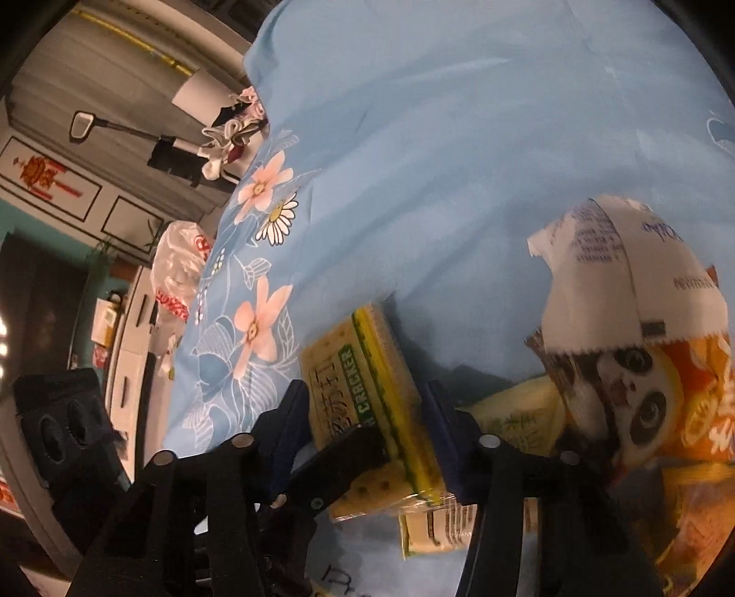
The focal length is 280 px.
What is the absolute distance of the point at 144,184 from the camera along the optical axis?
138.0cm

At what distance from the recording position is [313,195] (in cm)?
22.5

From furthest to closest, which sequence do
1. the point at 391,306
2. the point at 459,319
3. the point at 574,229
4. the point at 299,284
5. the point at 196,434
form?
the point at 196,434 → the point at 299,284 → the point at 391,306 → the point at 459,319 → the point at 574,229

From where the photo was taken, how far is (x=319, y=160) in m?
0.252

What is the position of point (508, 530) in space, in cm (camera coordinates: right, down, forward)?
(3.2, 4.9, 4.3)

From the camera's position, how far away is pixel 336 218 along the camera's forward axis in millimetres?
208

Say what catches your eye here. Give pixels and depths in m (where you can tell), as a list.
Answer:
- panda snack bag [643,391]
- cracker packet [367,381]: 0.123 m

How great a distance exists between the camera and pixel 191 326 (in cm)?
31.1

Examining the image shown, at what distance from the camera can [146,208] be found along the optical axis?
1.557 meters

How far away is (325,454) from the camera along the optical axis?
9.0 cm

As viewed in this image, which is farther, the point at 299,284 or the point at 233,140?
the point at 233,140

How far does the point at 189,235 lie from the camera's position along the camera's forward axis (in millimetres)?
588

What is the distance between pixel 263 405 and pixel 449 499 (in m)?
0.149

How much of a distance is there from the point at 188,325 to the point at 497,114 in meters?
0.409

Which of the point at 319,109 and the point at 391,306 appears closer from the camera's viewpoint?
the point at 391,306

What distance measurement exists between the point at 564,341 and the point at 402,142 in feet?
0.629

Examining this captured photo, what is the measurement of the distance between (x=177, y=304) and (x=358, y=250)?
25.46 inches

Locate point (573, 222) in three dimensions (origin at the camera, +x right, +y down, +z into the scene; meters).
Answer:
(0.075, -0.033, 0.078)
